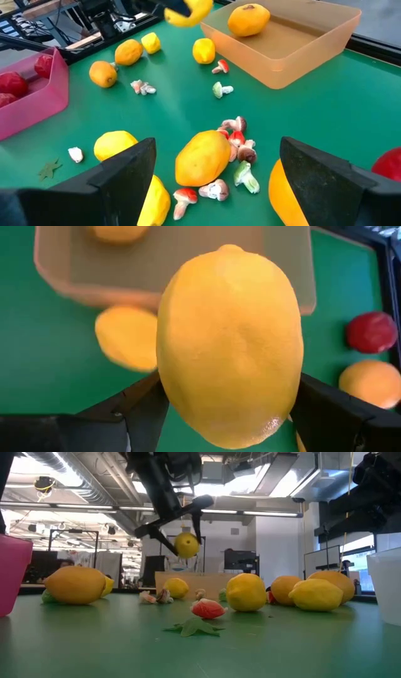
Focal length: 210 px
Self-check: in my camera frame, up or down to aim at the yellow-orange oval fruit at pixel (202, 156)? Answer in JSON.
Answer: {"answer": "down"}
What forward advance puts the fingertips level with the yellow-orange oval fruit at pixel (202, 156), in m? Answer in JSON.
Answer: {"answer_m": 0.107}
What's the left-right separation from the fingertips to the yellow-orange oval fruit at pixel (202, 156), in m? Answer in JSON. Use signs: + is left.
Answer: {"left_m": 0.009}
